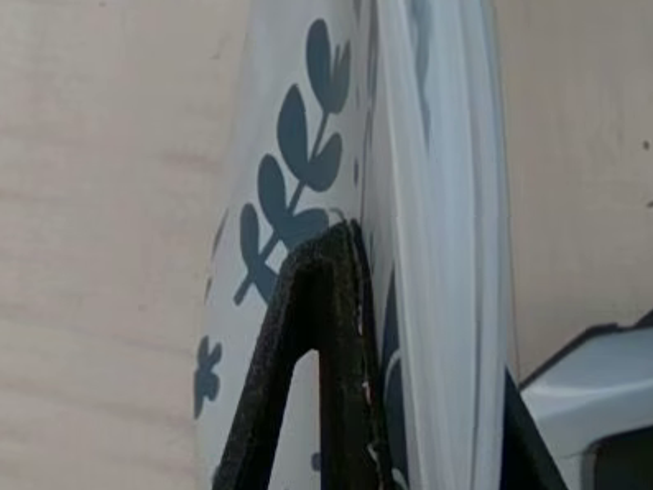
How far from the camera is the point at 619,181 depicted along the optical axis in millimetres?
1157

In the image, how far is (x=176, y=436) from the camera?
24.2cm

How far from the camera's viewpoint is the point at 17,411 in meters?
0.246

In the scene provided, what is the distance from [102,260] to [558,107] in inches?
39.35

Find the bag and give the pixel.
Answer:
(393, 101)

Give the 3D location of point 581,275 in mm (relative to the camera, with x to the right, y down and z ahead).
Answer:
(257, 33, 1100)

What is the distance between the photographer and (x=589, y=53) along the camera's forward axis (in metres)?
1.240

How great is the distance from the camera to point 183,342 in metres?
0.253

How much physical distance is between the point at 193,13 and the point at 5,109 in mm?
59

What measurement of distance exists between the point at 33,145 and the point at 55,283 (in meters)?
0.043

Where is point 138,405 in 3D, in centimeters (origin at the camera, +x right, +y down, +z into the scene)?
(-4.3, 3.7, 24.5)

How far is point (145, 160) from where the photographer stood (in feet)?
0.918

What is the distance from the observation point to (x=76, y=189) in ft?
0.906

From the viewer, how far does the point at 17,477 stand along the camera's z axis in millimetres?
238
